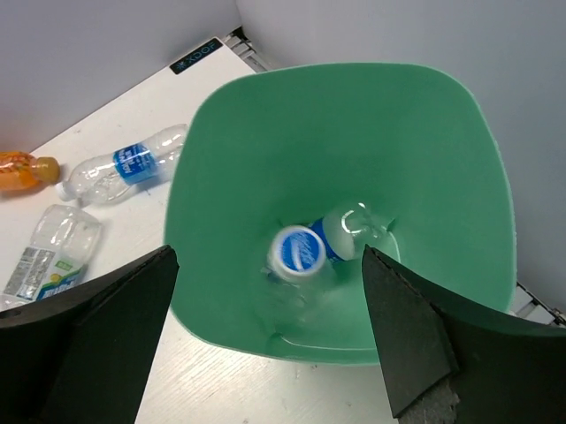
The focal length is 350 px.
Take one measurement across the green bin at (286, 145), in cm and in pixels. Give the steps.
Real size ~ 21.3 cm
Edge pixels: (167, 214), (512, 214)
Size in the image = 512 - 167 = 345 px
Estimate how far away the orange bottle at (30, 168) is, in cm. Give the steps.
Real size ~ 5.2 cm
Edge pixels: (30, 155), (30, 186)
Size in the image = 186 - 155 = 31 px
Depth = focal length * real size / size in the image = 350 * 5.2 / 31 = 58.7 cm
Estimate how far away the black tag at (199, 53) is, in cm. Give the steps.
Real size ~ 10.8 cm
Edge pixels: (173, 70), (219, 41)
Size in the image = sqrt((219 - 173)**2 + (70 - 41)**2) = 54 px
Depth = focal length * real size / size in the image = 350 * 10.8 / 54 = 70.0 cm
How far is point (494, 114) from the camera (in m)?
0.335
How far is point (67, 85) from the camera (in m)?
0.582
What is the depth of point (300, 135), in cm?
32.8
